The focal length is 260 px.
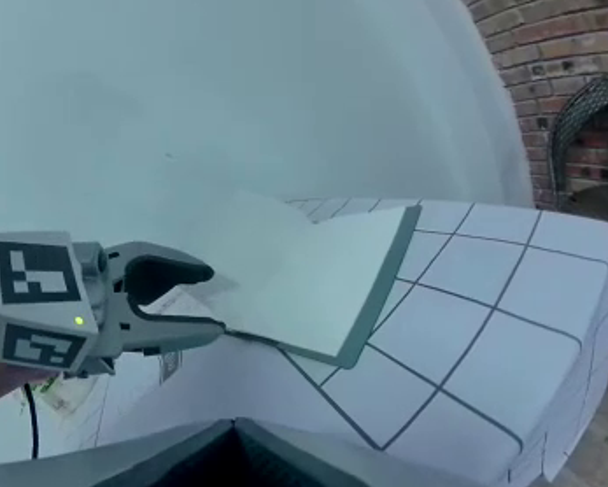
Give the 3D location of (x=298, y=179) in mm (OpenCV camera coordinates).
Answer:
(-11, -169, 710)

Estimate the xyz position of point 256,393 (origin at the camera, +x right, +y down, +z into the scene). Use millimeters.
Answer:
(-37, 132, 208)

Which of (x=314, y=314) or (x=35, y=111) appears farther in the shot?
(x=35, y=111)

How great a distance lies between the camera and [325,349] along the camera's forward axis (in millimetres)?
216

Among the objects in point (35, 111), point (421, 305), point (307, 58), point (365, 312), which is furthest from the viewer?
point (307, 58)

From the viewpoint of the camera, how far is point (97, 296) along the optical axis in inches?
6.12

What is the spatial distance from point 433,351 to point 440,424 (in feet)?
0.17

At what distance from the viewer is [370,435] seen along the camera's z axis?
0.14m

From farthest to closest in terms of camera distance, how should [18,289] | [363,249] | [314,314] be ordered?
[363,249]
[314,314]
[18,289]

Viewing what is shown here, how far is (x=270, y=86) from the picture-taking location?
65.2 centimetres

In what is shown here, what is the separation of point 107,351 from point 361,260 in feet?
0.84

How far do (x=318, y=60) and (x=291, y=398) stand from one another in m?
0.82

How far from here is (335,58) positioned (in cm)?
73.2

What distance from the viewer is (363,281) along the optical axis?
264 mm

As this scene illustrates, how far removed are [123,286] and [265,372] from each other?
0.15 m

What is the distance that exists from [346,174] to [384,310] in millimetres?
612

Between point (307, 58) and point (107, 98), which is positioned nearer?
point (107, 98)

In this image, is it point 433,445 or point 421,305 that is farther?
point 421,305

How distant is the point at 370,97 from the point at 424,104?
0.820 ft

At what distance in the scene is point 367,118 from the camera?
31.31 inches

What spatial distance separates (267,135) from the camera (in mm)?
660

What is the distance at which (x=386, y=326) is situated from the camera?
8.13 inches

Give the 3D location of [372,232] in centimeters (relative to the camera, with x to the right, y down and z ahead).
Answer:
(8.2, -1.4, 32.6)
